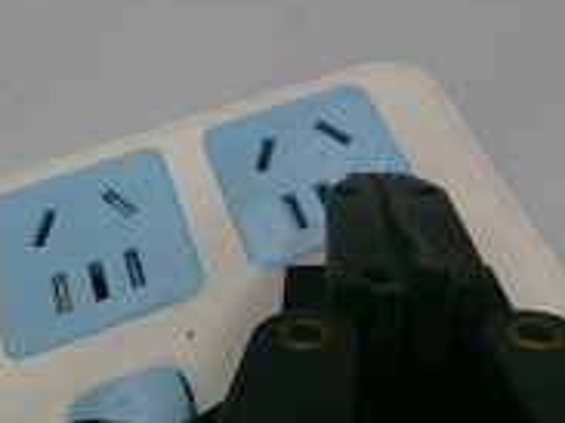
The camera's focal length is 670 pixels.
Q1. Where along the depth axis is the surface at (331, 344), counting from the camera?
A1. The range from the camera to the surface at (331, 344) is 0.071 metres.

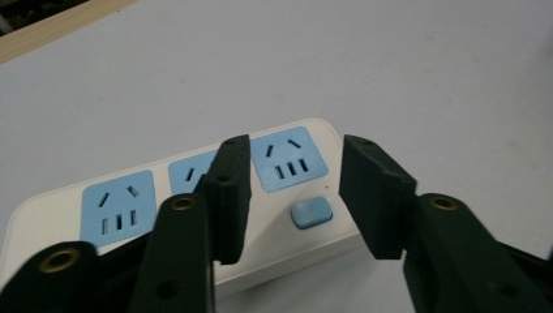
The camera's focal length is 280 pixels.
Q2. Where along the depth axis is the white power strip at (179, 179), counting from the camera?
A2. The range from the camera to the white power strip at (179, 179) is 0.141 metres.

